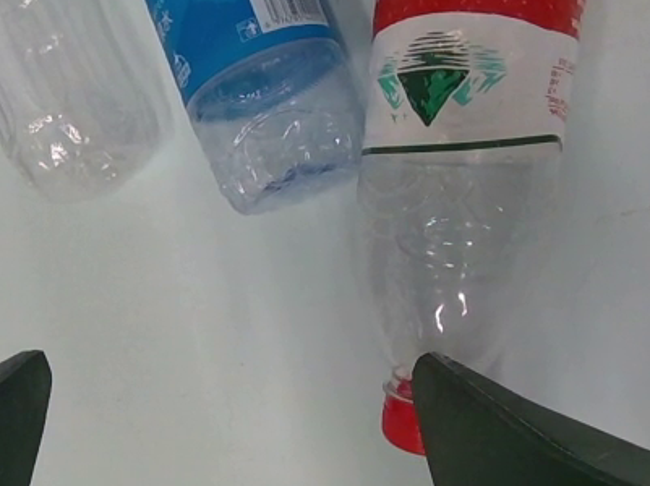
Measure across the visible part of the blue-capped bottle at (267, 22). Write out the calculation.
Physical size ≈ 5.8 cm
Endpoints: (170, 60), (321, 2)
Apparent size = √((321 - 170)² + (60 - 2)²) = 162 px
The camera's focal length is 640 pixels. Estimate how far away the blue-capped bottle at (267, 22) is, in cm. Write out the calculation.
Depth = focal length × physical size / apparent size = 640 × 5.8 / 162 = 22.9 cm
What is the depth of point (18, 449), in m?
0.13
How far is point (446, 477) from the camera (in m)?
0.12
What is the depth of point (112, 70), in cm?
29.9
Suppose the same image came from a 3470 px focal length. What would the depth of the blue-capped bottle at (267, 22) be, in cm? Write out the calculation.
Depth = focal length × physical size / apparent size = 3470 × 5.8 / 162 = 124.2 cm
